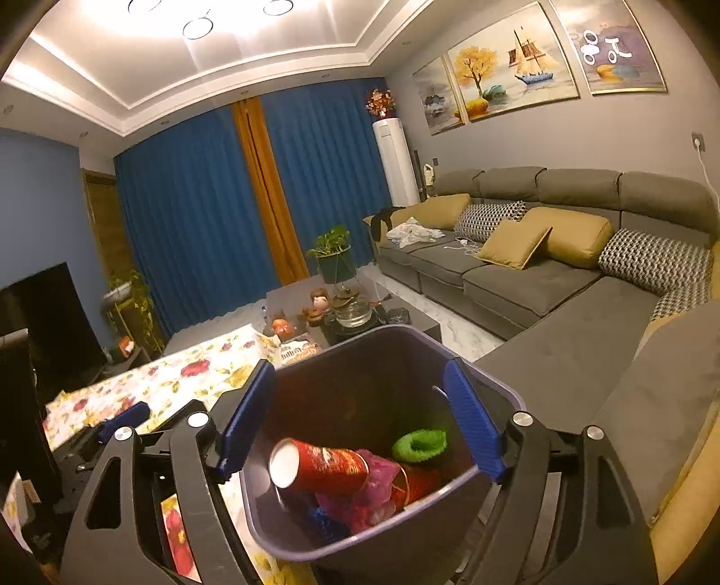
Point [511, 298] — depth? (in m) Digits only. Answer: 1.154
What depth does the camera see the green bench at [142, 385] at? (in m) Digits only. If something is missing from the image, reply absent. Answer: absent
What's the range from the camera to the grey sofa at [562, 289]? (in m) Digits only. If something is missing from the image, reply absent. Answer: 1.013
